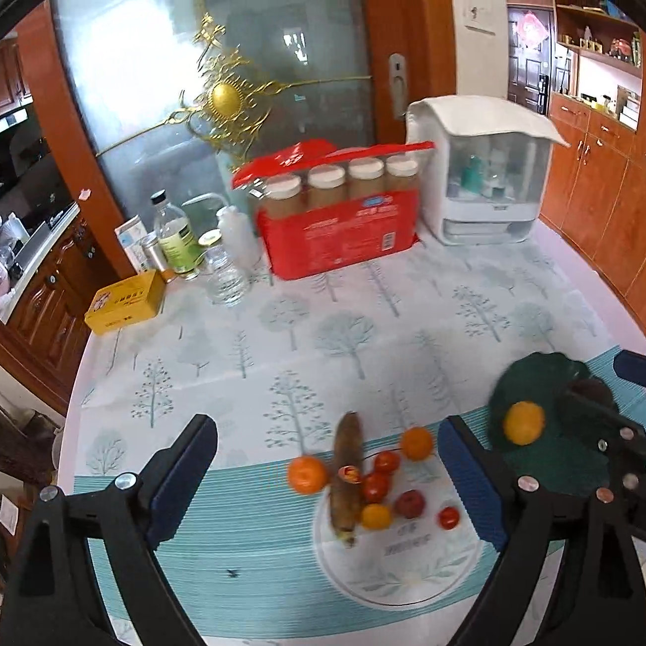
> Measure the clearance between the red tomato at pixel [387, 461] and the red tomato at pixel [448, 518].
74 millimetres
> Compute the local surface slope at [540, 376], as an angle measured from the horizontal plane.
22°
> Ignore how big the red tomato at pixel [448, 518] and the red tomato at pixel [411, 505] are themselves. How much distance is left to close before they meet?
19 millimetres
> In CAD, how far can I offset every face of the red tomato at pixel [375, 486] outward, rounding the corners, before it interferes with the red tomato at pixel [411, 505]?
14 millimetres
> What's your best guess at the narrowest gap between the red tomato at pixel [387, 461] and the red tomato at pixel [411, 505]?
30 millimetres
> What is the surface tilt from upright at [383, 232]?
7°
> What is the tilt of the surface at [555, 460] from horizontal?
0°
